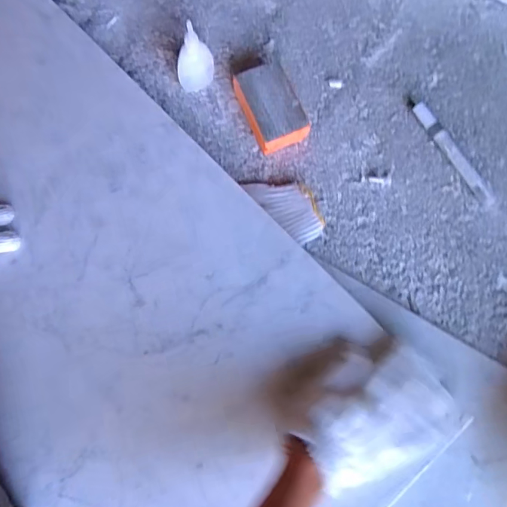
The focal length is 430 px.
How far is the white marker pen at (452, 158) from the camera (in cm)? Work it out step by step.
Edge pixels: (409, 97), (493, 204)
Real size across the view ≈ 16.0 cm
Size in pixels = √((493 − 409)² + (204 − 97)²) = 136 px
Distance = focal length × real size ÷ size in pixels = 430 × 16.0 ÷ 136 = 50.6 cm
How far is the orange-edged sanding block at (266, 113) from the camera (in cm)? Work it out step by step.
Edge pixels: (252, 67), (290, 146)
Real size across the view ≈ 10.4 cm
Size in pixels = √((290 − 252)² + (146 − 67)²) = 88 px
Distance = focal length × real size ÷ size in pixels = 430 × 10.4 ÷ 88 = 50.8 cm
